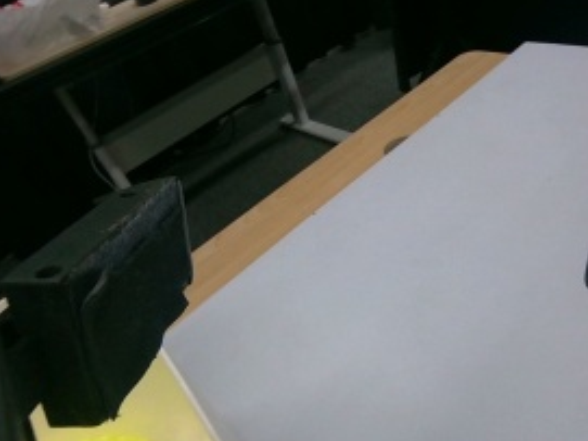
<question>distance from camera to the spot at column 337, row 366? Tell me briefly.</question>
<answer>It's 32.6 centimetres away.</answer>
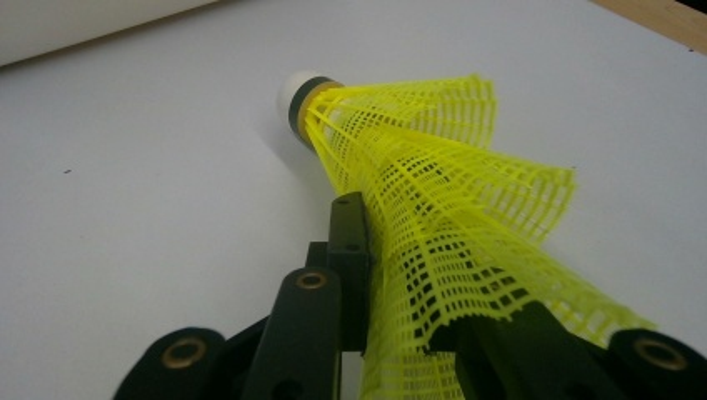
<question>distance from camera to the spot at column 230, row 365? Tell me briefly.</question>
<answer>It's 6.1 centimetres away.</answer>
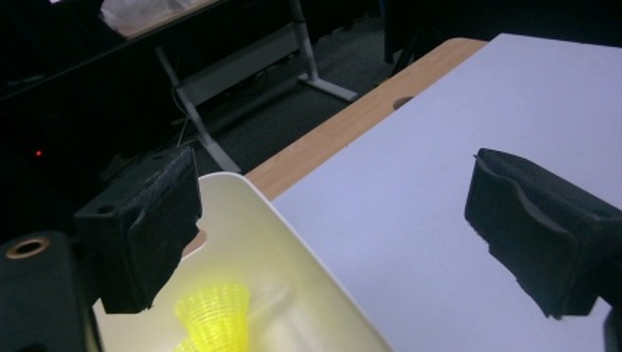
<question>distance from camera to the yellow shuttlecock @ column 213, row 311? Tell me briefly.</question>
<answer>It's 26.0 centimetres away.</answer>
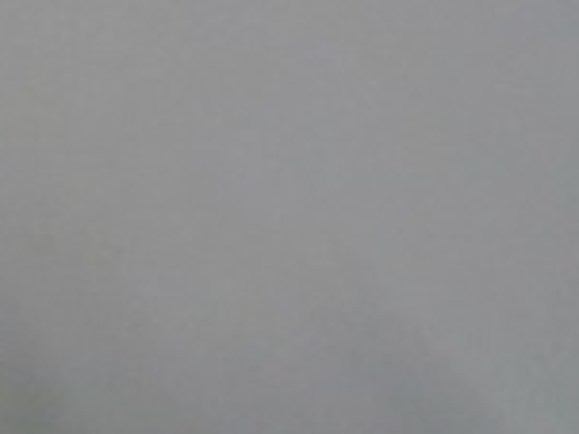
<question>distance from camera to the spot at column 327, row 278? Tell me briefly.</question>
<answer>It's 19.5 centimetres away.</answer>
